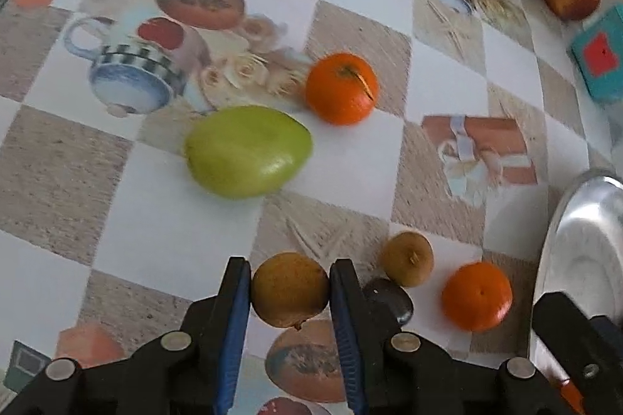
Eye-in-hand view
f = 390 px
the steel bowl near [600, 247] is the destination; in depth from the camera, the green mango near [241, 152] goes farther
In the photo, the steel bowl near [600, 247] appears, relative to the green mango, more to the right.
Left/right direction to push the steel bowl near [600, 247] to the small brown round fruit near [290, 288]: left.
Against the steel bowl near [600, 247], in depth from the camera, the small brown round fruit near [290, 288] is closer.
